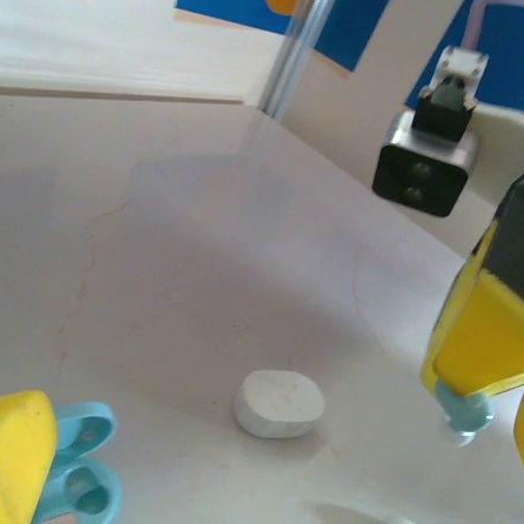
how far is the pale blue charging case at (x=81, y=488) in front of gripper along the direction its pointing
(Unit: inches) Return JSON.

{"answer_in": 2.9}

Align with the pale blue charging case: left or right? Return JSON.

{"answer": "left"}

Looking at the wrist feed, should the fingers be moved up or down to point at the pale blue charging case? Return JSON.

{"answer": "down"}

